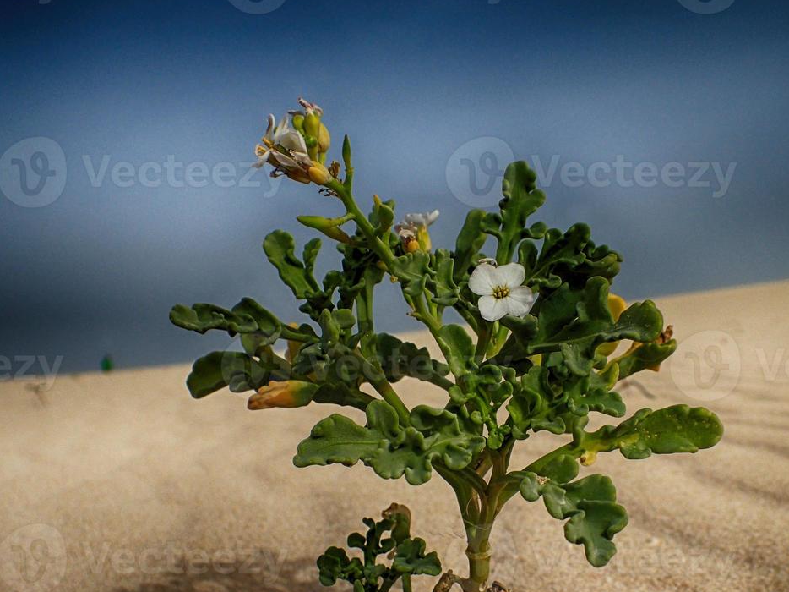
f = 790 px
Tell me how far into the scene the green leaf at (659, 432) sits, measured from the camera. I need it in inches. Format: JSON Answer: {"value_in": 7.8}
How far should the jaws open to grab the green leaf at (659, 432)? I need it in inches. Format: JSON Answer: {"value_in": 0.4}
